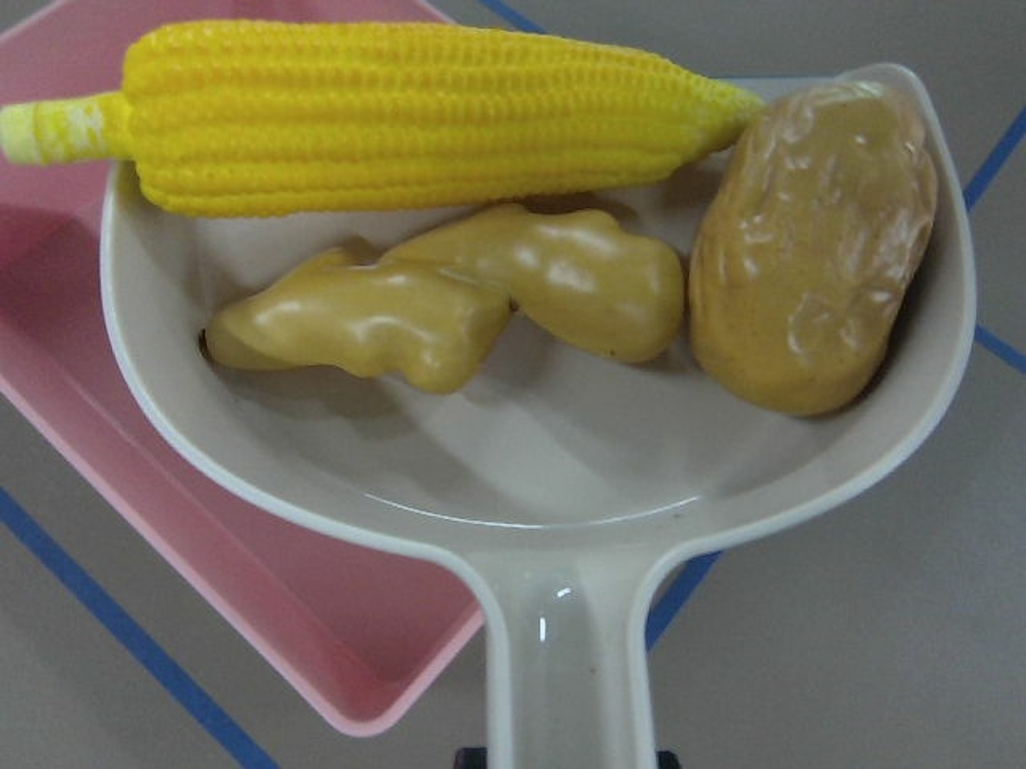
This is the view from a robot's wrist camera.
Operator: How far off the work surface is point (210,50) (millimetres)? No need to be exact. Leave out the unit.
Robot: 223
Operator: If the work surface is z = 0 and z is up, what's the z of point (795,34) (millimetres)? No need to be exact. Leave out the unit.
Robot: 0
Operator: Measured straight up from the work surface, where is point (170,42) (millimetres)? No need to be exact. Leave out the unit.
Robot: 228
